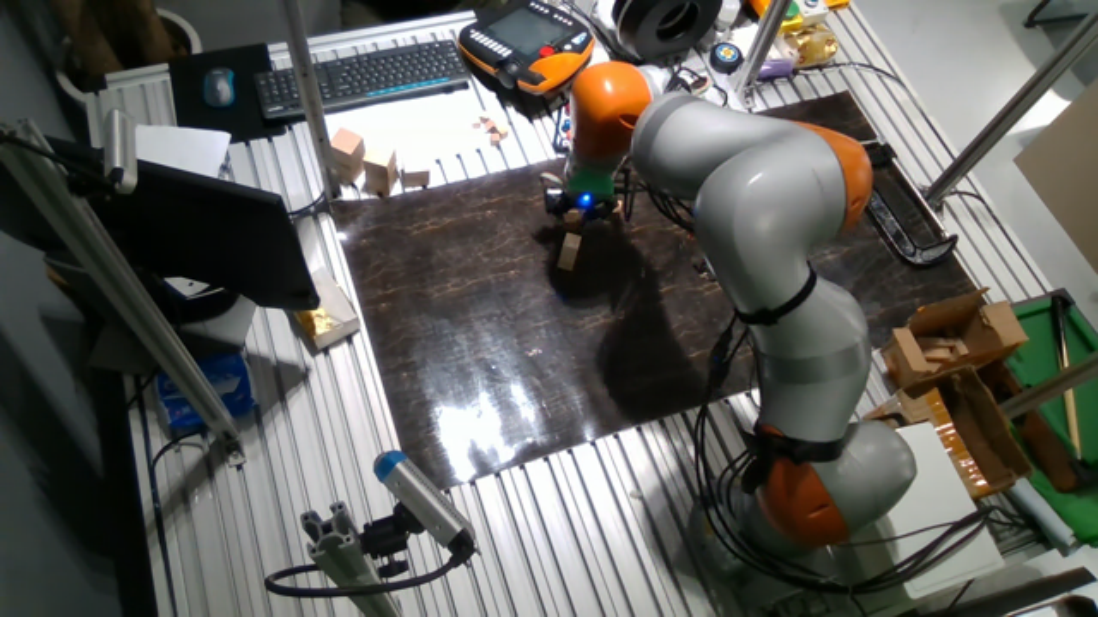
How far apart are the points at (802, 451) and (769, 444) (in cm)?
4.3
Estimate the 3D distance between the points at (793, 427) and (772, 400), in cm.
4.2
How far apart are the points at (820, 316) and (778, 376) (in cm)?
9.6
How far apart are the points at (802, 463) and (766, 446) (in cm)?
5.0
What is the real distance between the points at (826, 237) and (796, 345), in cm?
12.9
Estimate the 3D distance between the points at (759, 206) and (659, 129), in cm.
22.9
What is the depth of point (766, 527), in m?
0.982
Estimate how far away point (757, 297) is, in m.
0.889
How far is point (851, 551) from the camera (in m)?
0.974
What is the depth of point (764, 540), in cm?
99.8
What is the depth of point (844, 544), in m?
0.962
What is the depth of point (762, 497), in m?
0.977
